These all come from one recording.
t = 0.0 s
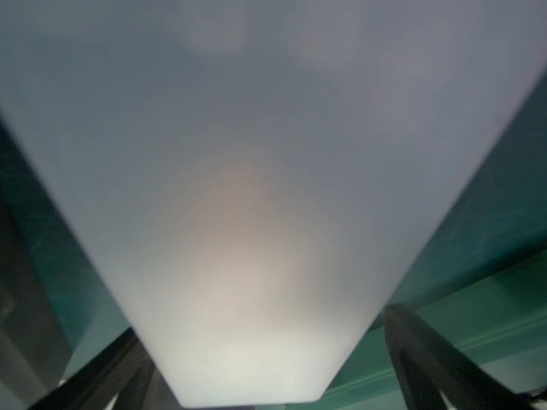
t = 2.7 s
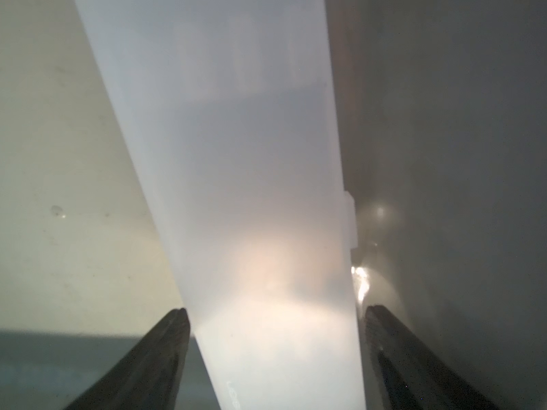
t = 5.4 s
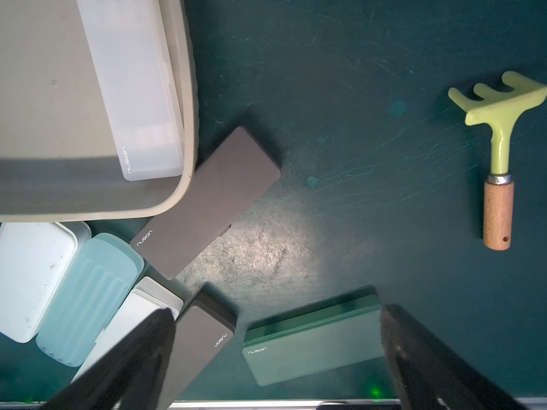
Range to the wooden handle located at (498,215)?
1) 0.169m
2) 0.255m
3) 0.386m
2
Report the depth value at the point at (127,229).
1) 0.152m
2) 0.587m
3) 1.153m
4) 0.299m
4
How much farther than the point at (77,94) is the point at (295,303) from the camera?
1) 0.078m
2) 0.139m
1
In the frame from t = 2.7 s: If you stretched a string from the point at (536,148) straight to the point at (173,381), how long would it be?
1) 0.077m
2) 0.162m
2
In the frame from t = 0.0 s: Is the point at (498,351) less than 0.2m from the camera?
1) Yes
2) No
1
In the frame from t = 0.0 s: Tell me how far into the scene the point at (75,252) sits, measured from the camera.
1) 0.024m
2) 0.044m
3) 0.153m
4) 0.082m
4
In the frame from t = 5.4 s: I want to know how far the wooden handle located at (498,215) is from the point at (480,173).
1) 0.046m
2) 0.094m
1
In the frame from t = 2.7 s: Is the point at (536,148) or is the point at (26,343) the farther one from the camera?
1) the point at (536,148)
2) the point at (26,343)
2
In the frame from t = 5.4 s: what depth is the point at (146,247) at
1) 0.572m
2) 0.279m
2
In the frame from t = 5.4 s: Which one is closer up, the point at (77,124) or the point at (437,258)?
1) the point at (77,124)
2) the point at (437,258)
1
